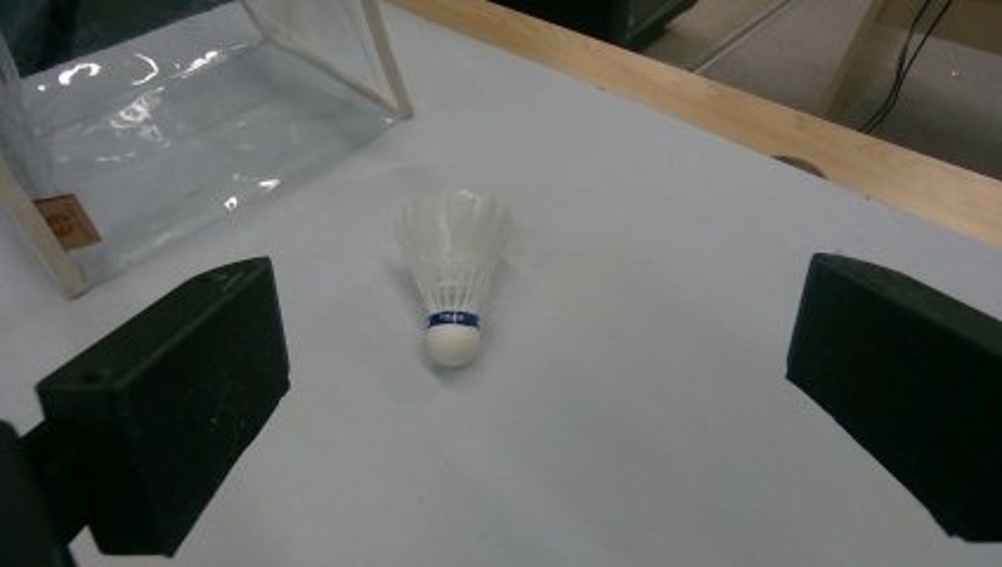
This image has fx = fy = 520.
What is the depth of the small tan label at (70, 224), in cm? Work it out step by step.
True size ≈ 2.9 cm
Endpoints: (52, 196), (84, 246)
Apparent size = √((84 − 52)² + (246 − 196)²) = 59 px
Distance from the camera = focal length × true size / apparent size = 520 × 2.9 / 59 = 25.6 cm
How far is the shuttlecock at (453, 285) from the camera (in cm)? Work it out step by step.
True size ≈ 8.4 cm
Endpoints: (453, 192), (453, 367)
Apparent size = 367 − 192 = 175 px
Distance from the camera = focal length × true size / apparent size = 520 × 8.4 / 175 = 25.0 cm
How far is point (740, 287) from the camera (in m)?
0.276
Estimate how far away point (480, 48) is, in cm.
45.3
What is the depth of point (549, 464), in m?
0.222
